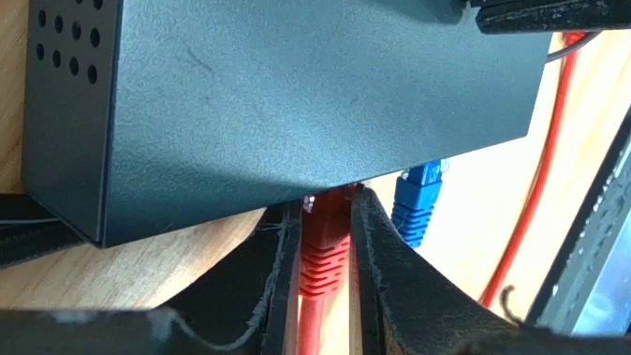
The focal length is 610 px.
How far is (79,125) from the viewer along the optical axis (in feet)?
0.283

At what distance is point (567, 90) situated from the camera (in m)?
0.307

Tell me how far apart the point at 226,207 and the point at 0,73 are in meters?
0.041

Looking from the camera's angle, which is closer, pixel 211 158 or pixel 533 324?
pixel 211 158

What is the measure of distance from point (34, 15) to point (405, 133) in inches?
3.18

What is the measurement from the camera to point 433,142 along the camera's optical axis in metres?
0.151

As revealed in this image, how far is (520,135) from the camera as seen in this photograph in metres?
0.196

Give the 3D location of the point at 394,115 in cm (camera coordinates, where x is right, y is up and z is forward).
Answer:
(1.8, 1.4, 13.3)

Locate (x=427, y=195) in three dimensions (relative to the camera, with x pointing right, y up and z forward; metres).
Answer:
(0.033, -0.005, 0.179)

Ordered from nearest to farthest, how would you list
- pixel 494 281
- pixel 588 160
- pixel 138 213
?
pixel 138 213 < pixel 494 281 < pixel 588 160

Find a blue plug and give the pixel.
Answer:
(417, 200)

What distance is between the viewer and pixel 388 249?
103mm

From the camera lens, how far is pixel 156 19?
8.1cm

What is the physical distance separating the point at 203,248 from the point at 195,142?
0.198ft

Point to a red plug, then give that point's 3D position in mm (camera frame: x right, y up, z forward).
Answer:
(325, 242), at (2, -14, 138)

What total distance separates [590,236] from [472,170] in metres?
0.280

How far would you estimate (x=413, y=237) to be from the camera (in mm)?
181

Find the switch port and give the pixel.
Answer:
[321,196]

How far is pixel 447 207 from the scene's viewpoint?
0.250 metres

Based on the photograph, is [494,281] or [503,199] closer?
[503,199]
